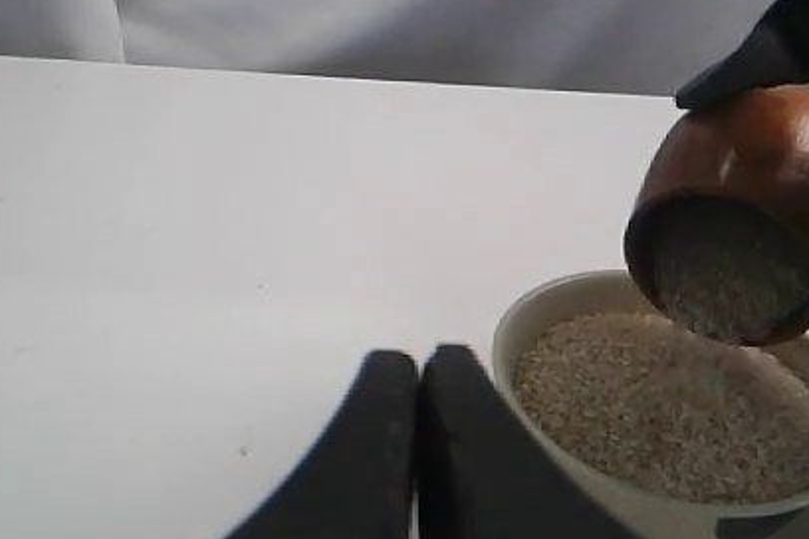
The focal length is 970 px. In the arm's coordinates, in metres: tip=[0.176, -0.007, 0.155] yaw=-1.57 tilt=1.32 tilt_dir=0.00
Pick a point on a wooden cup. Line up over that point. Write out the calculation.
Wooden cup: at (764, 169)
Spot straight below the gripper: below the image
Error right in the image ≈ 0.102 m
Error up in the image ≈ 0.157 m
Image right, in the arm's axes = (cos(yaw), sin(yaw)) = (cos(-1.57), sin(-1.57)) = (0.001, -1.000)
Image up, in the arm's axes = (-sin(yaw), cos(yaw)) = (1.000, 0.001)
Move = error right × image right + error up × image up = 0.102 × (0.001, -1.000) + 0.157 × (1.000, 0.001) = (0.157, -0.102) m
New position = tip + move = (0.176, -0.007) + (0.157, -0.102) = (0.333, -0.109) m
Length of the move = √(0.157² + (-0.102)²) = 0.187 m
Lined up already (within 0.02 m)? 0.187 ≥ 0.02, so no
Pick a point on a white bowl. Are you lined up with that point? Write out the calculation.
White bowl: at (653, 512)
Spot straight below the gripper: below the image
Error right in the image ≈ 0.081 m
Error up in the image ≈ 0.121 m
Image right, in the arm's axes = (cos(yaw), sin(yaw)) = (cos(-1.57), sin(-1.57)) = (0.001, -1.000)
Image up, in the arm's axes = (-sin(yaw), cos(yaw)) = (1.000, 0.001)
Move = error right × image right + error up × image up = 0.081 × (0.001, -1.000) + 0.121 × (1.000, 0.001) = (0.121, -0.081) m
New position = tip + move = (0.176, -0.007) + (0.121, -0.081) = (0.297, -0.088) m
Length of the move = √(0.121² + (-0.081)²) = 0.146 m
Lined up (within 0.02 m)? 0.146 ≥ 0.02, so no
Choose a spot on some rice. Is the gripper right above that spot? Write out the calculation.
Rice: at (675, 411)
Spot straight below the gripper: below the image
Error right in the image ≈ 0.103 m
Error up in the image ≈ 0.177 m
Image right, in the arm's axes = (cos(yaw), sin(yaw)) = (cos(-1.57), sin(-1.57)) = (0.001, -1.000)
Image up, in the arm's axes = (-sin(yaw), cos(yaw)) = (1.000, 0.001)
Move = error right × image right + error up × image up = 0.103 × (0.001, -1.000) + 0.177 × (1.000, 0.001) = (0.177, -0.103) m
New position = tip + move = (0.176, -0.007) + (0.177, -0.103) = (0.353, -0.110) m
Length of the move = √(0.177² + (-0.103)²) = 0.205 m
Lined up (within 0.02 m)? 0.205 ≥ 0.02, so no
